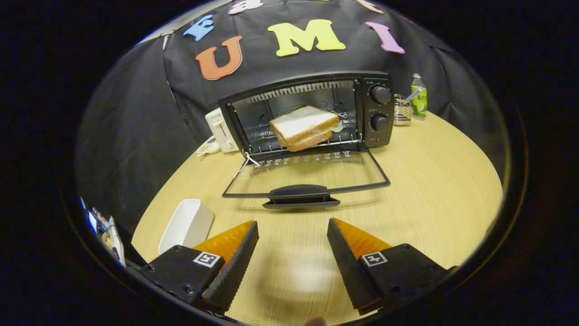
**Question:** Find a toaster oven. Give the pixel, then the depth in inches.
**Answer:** [312, 113], 10.1 in

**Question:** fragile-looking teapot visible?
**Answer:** no

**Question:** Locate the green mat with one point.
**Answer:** not in view

